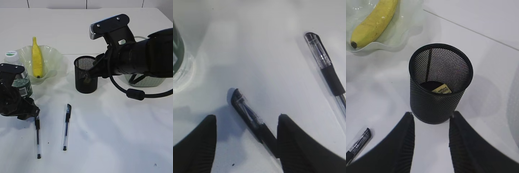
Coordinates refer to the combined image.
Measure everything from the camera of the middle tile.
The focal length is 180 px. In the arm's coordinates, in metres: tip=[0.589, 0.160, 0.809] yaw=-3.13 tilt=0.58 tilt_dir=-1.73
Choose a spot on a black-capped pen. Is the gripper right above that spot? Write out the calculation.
Black-capped pen: at (249, 113)
Spot straight below the gripper: (241, 124)
Offset right in the picture ~ 0.006 m
Offset up in the picture ~ 0.010 m
Picture right, in the arm's axes = (cos(yaw), sin(yaw)) = (cos(-3.13), sin(-3.13)) = (-1.000, -0.012)
Picture up, in the arm's axes = (-sin(yaw), cos(yaw)) = (0.012, -1.000)
Move = offset right * picture right + offset up * picture up = 0.006 * (-1.000, -0.012) + 0.010 * (0.012, -1.000) = (-0.006, -0.010) m
New position = tip + move = (0.589, 0.160) + (-0.006, -0.010) = (0.583, 0.150) m
Distance to move = sqrt((-0.006)**2 + (-0.010)**2) = 0.012 m
Lined up (within 0.02 m)? 0.012 < 0.02, so yes
